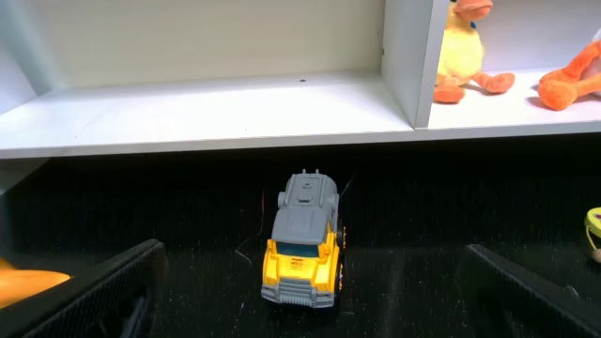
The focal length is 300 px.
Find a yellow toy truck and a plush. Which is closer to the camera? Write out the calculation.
Yellow toy truck: pixel (305, 244), depth ~ 22.2 cm
Plush: pixel (462, 51), depth ~ 33.3 cm
Depths: 22.2 < 33.3
Answer: yellow toy truck
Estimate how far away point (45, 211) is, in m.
0.375
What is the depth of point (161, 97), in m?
0.420
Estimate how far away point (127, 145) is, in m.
0.313
